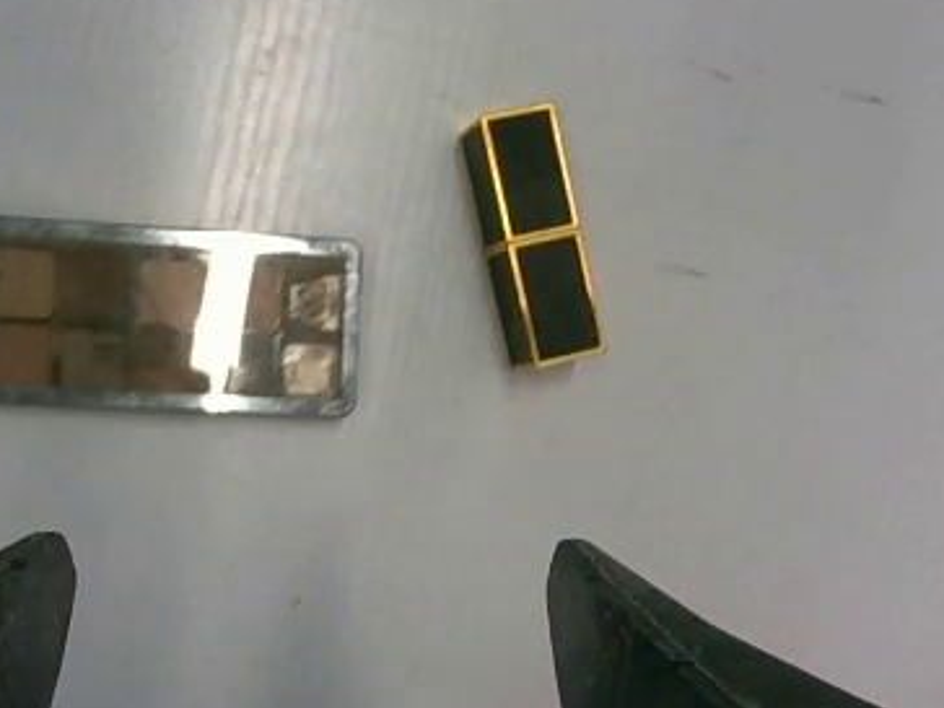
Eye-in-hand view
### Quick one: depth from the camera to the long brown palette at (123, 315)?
289 mm

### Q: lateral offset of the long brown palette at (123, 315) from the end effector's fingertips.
Left 58 mm

